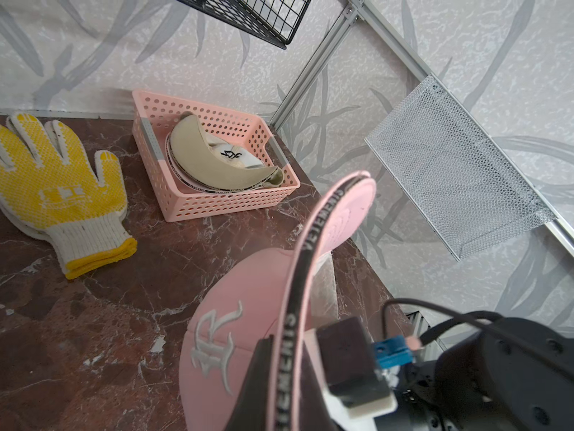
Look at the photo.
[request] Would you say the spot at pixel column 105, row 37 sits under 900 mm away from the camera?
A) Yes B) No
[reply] A
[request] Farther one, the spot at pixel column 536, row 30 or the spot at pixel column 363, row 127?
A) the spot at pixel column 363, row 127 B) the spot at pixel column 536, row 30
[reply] A
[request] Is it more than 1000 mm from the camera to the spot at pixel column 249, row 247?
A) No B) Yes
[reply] A
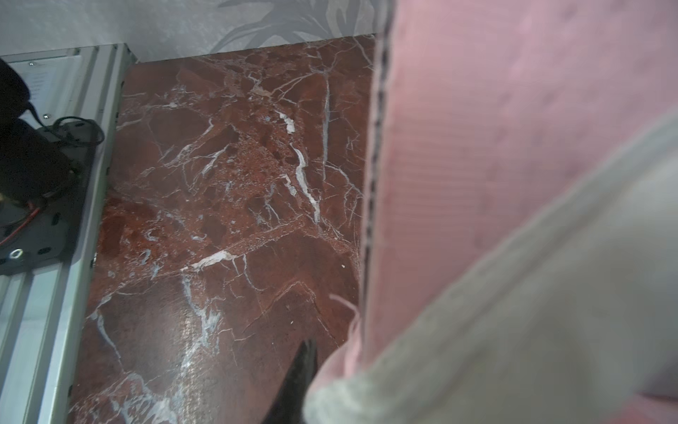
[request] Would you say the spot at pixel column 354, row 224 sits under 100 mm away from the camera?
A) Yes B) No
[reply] B
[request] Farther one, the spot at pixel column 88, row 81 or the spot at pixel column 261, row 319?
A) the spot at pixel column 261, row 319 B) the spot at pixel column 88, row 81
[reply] B
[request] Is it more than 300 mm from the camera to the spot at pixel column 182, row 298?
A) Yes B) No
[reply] B
